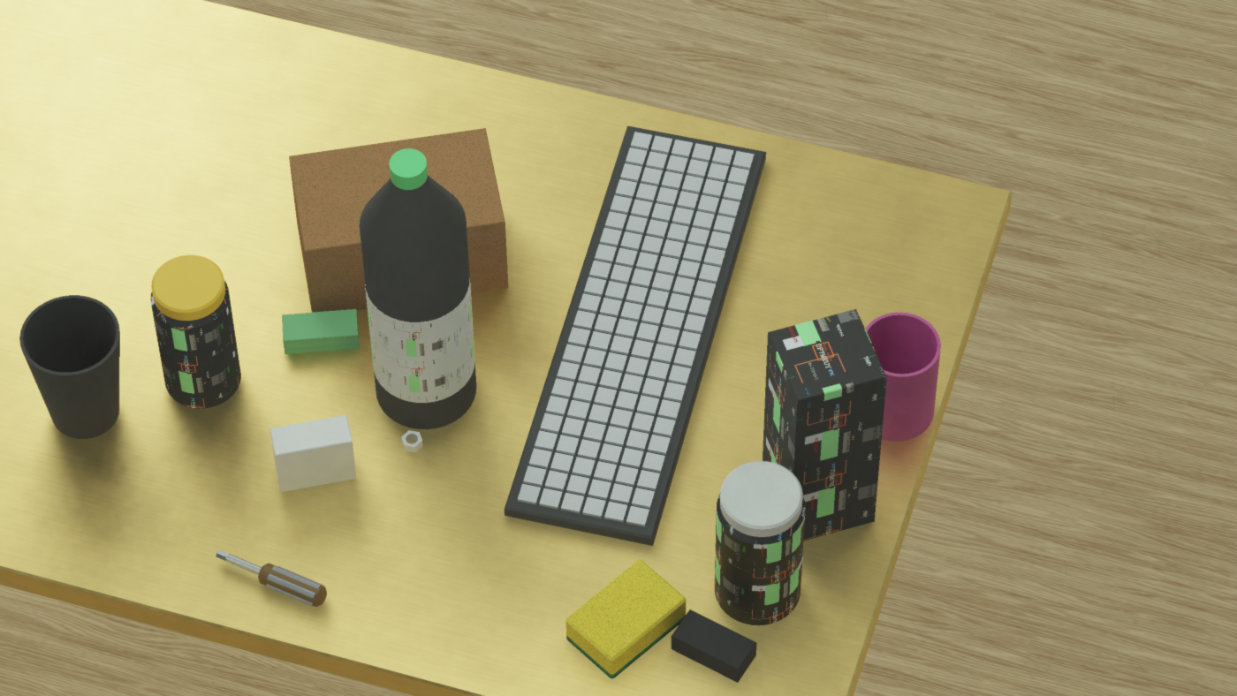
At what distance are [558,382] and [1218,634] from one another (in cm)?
107.7

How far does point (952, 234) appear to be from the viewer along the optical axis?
134.59 inches

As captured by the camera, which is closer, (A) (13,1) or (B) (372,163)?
(B) (372,163)

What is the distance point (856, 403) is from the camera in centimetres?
308.3

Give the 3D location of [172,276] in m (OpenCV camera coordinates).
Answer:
(-0.376, -0.060, 3.216)

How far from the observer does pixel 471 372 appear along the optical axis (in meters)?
3.28

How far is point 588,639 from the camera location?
3.13 m

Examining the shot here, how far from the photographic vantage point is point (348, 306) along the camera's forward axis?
3.37 m

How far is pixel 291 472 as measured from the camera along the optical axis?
323.7cm

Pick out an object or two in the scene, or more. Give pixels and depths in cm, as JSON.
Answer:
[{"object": "jar", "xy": [195, 331], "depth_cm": 321.4}, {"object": "keyboard", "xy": [636, 336], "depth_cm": 333.2}]

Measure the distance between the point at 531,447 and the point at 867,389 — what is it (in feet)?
1.12

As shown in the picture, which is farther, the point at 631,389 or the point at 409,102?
the point at 409,102

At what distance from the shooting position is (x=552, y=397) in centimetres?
329.4

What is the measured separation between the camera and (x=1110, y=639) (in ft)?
13.38

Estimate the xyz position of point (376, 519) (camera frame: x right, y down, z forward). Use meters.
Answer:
(-0.205, 0.146, 3.241)

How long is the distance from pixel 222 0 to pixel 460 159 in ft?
4.41

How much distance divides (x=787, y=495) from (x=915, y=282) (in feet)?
1.25

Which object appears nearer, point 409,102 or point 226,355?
point 226,355
